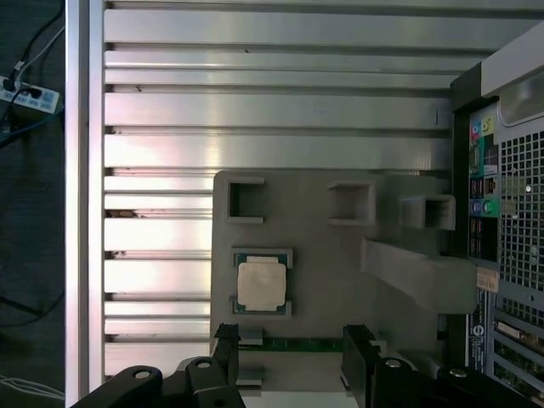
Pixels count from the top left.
How far into the scene is the case wall near (x=501, y=212), counting from the camera (inches)? Just the number. 10.5
How far into the scene is the surface at (x=63, y=308), counting from the camera (inches)? Just the number. 43.7
How far into the scene is the surface at (x=399, y=248), counting from the camera (inches)? Just the number. 9.5
How far into the scene is the cpu near (x=261, y=286), counting from the camera (inches)? Just the number. 11.8
How far into the scene is the surface at (x=61, y=218), counting from the camera (inches)? Just the number. 43.6
How far into the scene is the surface at (x=438, y=59), counting from the camera (inches)? Just the number. 12.8
Ranking the surface at (x=286, y=331) and the surface at (x=403, y=381) by distance from the camera, which comes out farther? surface at (x=286, y=331)
Find the distance between the surface at (x=297, y=379) and the camera. Answer in inches. Just the number. 12.5
